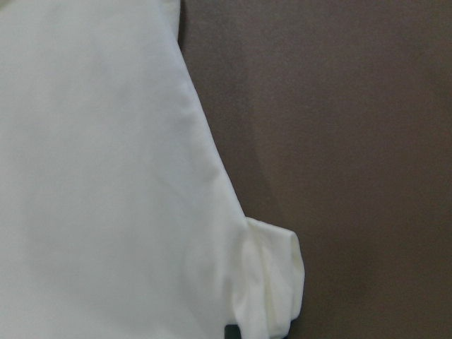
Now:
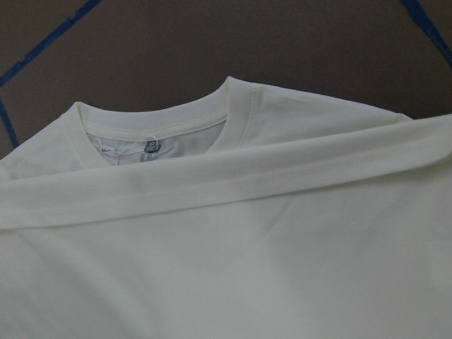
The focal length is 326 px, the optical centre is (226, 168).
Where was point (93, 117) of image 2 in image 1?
out of view
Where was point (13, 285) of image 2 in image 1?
out of view
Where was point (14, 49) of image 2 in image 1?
out of view
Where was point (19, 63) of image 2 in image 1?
out of view
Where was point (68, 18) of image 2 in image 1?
out of view
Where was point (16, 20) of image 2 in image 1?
out of view
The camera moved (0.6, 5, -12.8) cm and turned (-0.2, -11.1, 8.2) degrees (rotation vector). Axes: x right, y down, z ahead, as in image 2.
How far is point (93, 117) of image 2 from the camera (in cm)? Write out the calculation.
Same point in image 1: out of view, so can't triangulate
Depth: about 32.1 cm
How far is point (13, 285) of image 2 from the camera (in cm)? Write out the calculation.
Same point in image 1: out of view, so can't triangulate
Depth: about 35.4 cm
